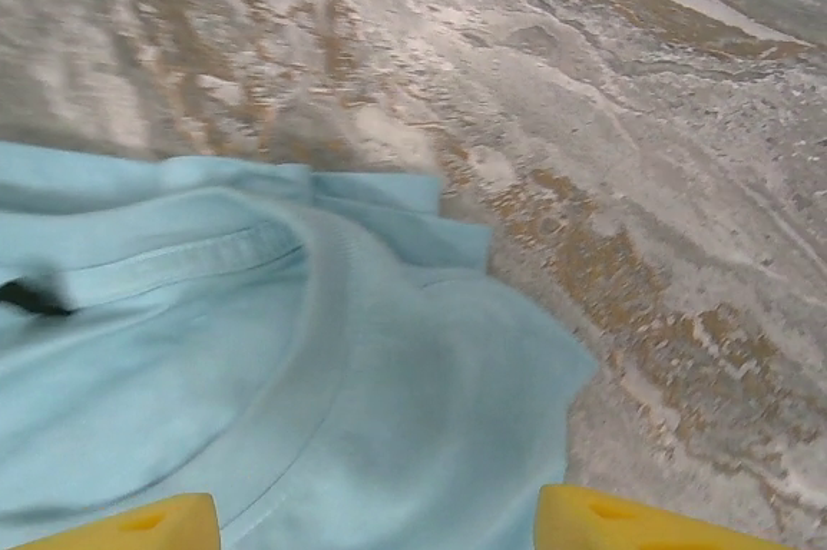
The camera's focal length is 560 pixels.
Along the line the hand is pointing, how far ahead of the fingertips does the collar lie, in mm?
about 83 millimetres
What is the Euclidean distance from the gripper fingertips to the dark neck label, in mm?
about 130 millimetres
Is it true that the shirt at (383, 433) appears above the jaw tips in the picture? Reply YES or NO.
YES
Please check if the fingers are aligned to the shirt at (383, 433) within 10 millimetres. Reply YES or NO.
NO
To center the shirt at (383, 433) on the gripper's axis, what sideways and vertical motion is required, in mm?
3 millimetres right, 23 millimetres down
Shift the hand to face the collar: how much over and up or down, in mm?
34 millimetres left, 16 millimetres up
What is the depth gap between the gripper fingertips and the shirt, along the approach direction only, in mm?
about 51 millimetres
